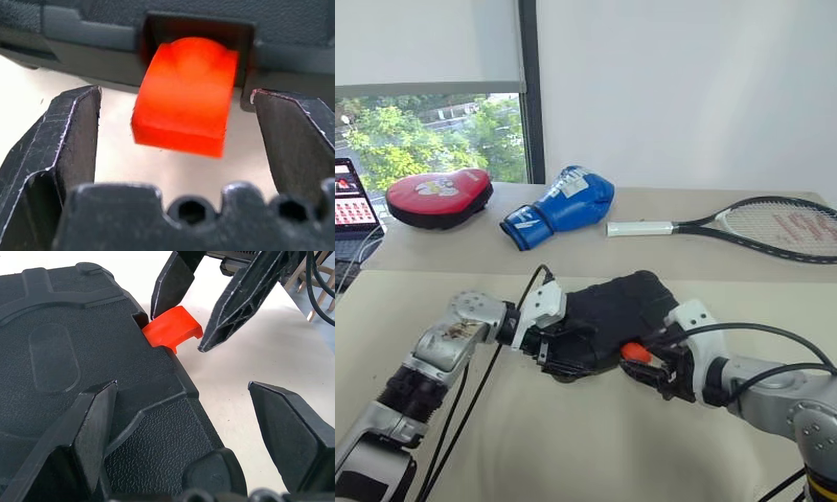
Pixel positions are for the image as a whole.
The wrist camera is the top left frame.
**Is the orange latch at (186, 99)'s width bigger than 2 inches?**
no

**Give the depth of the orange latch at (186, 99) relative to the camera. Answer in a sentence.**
The orange latch at (186, 99) has a depth from the camera of 4.0 inches.

